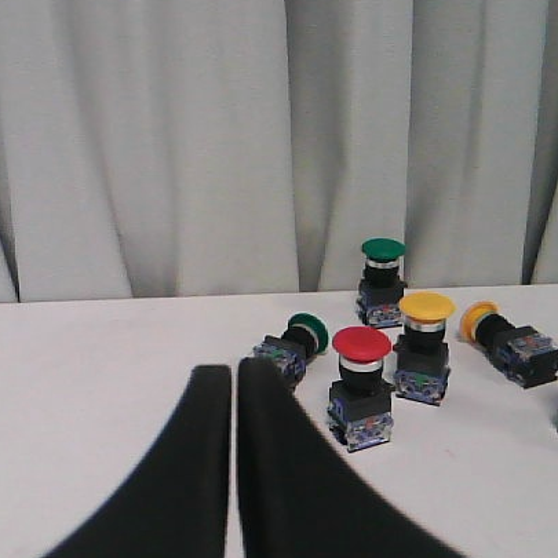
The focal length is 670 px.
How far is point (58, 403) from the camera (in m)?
0.513
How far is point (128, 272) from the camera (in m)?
0.687
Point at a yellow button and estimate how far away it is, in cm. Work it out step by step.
Location: (423, 306)
Opposite edges: (400, 307), (453, 307)
Span in pixels = 453 - 400 = 53 px
Physical span ≈ 3.7 cm
Depth = focal length × physical span / span in pixels = 670 × 3.7 / 53 = 46.8 cm
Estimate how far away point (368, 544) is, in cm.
6.3
